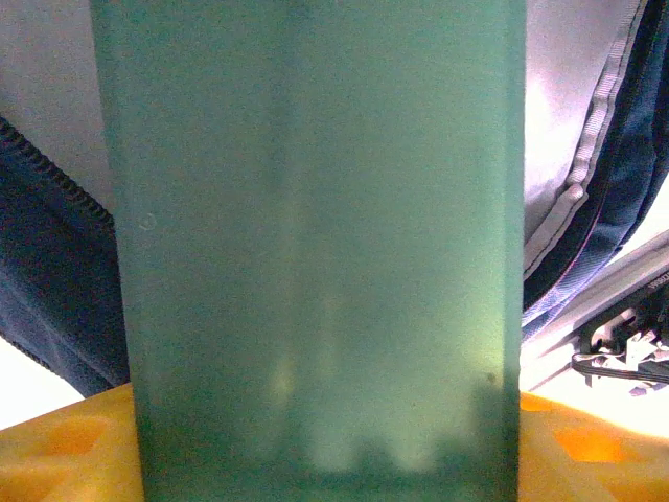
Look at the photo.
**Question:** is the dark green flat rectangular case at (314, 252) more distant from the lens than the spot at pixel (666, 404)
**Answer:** Nope

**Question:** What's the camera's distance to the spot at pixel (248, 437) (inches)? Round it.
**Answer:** Approx. 3 inches

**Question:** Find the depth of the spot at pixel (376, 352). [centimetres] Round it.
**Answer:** Approx. 7 centimetres

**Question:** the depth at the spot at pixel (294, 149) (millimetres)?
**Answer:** Approx. 64 millimetres

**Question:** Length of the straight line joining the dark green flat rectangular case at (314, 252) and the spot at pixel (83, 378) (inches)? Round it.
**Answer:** Approx. 4 inches

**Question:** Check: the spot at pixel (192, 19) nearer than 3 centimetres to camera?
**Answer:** Nope

